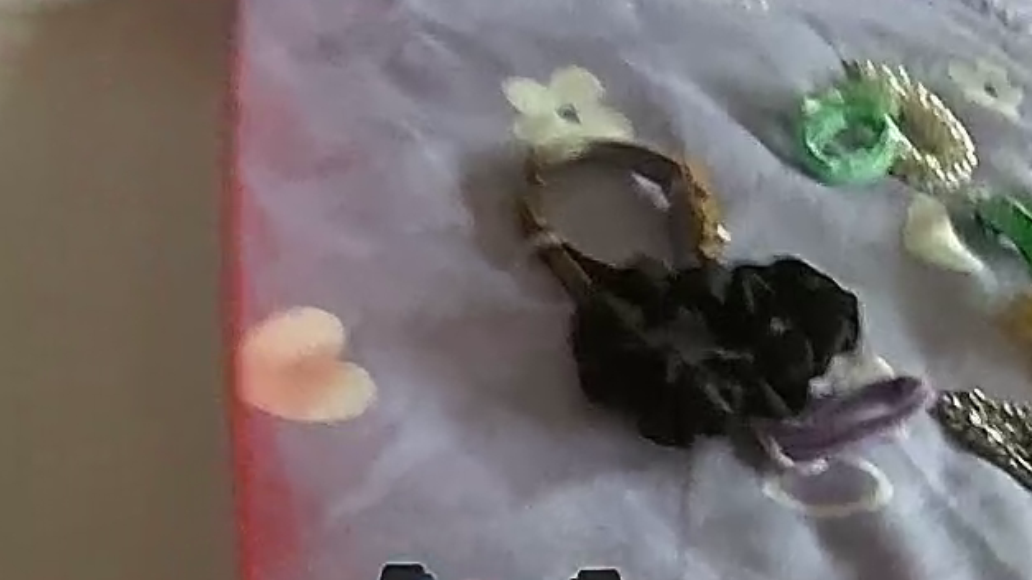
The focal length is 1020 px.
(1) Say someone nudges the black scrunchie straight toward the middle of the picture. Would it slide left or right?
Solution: Left
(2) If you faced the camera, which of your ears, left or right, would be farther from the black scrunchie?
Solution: Right
